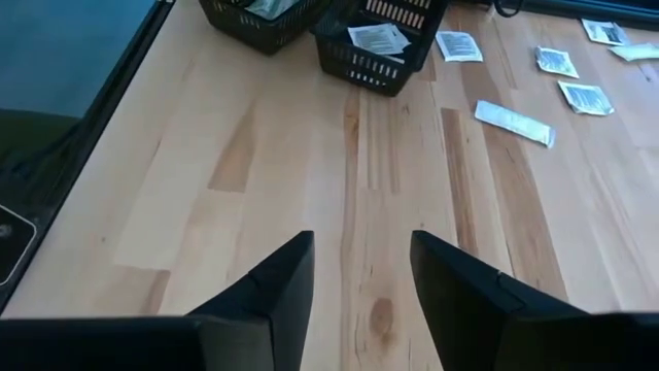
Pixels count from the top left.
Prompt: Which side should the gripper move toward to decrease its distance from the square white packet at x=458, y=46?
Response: right

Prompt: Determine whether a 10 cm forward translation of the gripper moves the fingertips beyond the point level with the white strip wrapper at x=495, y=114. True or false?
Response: False

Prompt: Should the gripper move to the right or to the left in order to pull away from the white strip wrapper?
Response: left

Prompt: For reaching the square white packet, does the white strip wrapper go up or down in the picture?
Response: up

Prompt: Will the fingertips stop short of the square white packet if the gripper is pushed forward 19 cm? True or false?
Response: True

